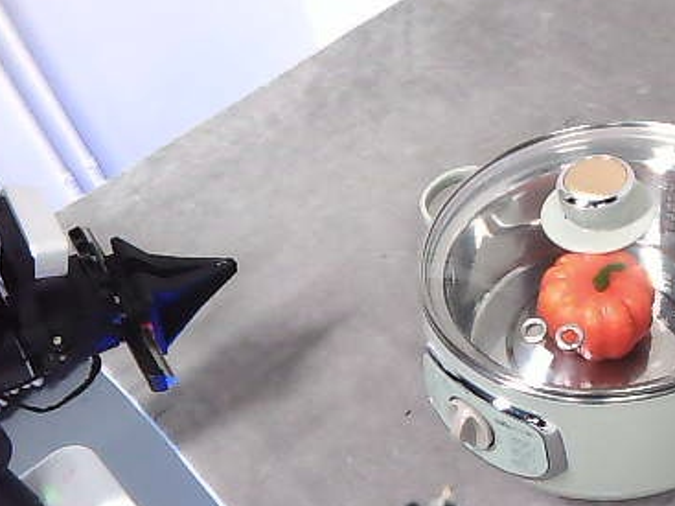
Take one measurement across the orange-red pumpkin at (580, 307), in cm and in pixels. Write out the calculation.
True size: about 7.8 cm
Opposite edges: (536, 307), (652, 307)
Size in the image = 652 - 536 = 116 px
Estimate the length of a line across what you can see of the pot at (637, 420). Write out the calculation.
True size: about 26.9 cm
Opposite edges: (572, 128), (653, 495)
Size in the image = sqrt((653 - 572)^2 + (495 - 128)^2) = 376 px
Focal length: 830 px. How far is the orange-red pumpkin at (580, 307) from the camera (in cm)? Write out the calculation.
Depth = focal length * true size / size in the image = 830 * 7.8 / 116 = 55.8 cm
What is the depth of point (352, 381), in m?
0.678
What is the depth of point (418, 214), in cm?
78.8
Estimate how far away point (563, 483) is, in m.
0.537
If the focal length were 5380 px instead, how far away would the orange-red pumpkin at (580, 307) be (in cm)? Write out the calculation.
Depth = focal length * true size / size in the image = 5380 * 7.8 / 116 = 361.8 cm
